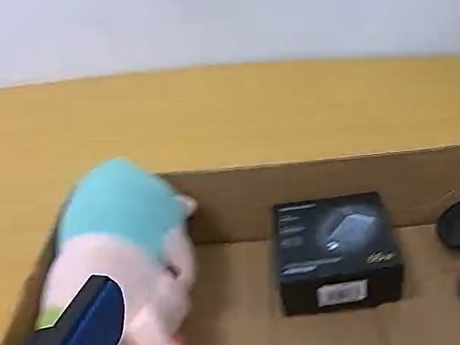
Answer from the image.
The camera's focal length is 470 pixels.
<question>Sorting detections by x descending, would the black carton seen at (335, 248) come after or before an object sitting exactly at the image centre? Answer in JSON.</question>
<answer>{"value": "before"}</answer>
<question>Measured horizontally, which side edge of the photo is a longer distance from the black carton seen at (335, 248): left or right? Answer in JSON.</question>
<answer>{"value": "left"}</answer>
